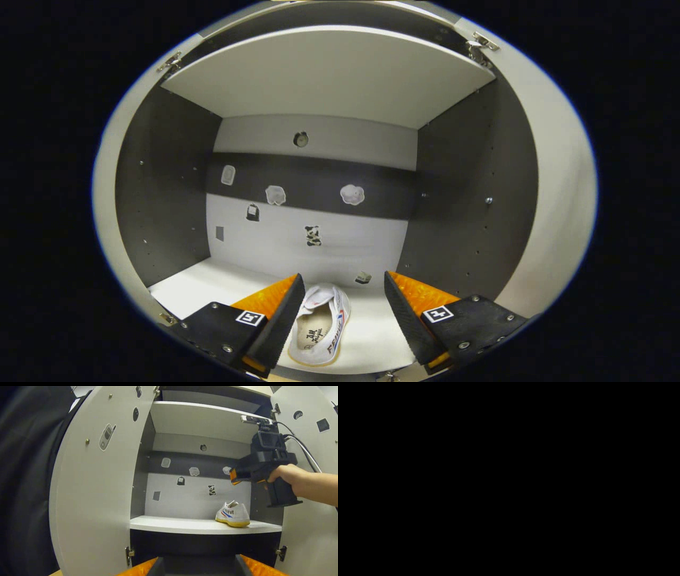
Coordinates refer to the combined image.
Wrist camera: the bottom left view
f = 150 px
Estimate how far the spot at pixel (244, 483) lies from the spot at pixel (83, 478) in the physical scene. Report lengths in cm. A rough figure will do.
The distance is about 68 centimetres.
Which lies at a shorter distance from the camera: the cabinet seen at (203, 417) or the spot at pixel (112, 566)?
It's the spot at pixel (112, 566).
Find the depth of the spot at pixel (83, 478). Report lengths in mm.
It's 175 millimetres away.
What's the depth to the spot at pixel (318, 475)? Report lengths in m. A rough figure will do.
Depth: 0.15 metres.
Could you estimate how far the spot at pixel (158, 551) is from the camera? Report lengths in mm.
Somewhere near 575 millimetres.
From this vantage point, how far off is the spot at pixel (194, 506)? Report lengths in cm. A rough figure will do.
Depth: 65 centimetres.
